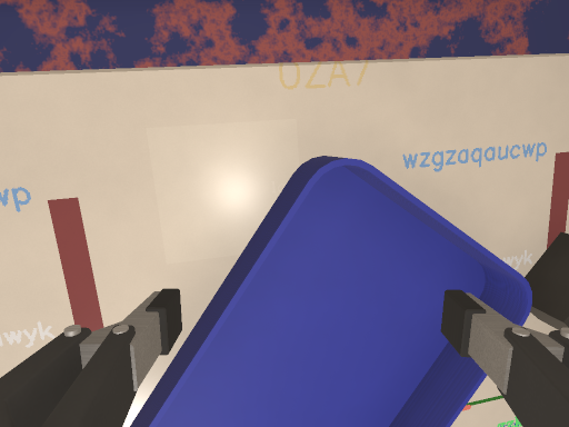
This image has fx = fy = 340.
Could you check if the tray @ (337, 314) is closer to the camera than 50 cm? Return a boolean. true
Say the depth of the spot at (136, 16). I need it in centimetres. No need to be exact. 83
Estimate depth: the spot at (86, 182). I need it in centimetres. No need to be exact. 19
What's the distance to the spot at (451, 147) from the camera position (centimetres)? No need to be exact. 23
